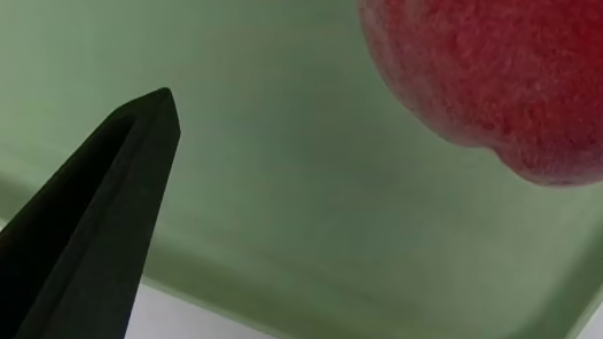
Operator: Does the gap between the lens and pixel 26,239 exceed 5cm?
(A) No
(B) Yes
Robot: B
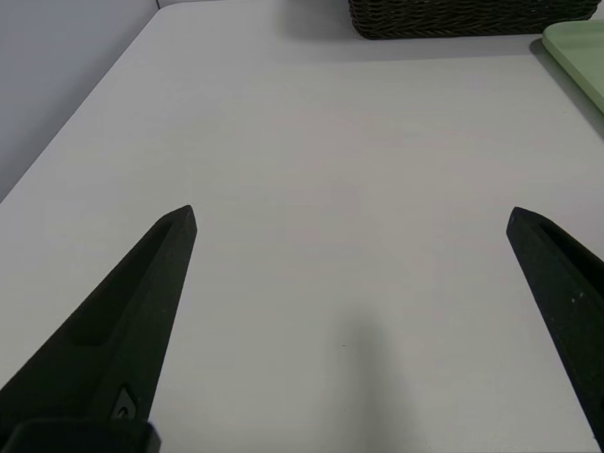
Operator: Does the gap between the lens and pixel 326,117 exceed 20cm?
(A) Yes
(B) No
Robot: A
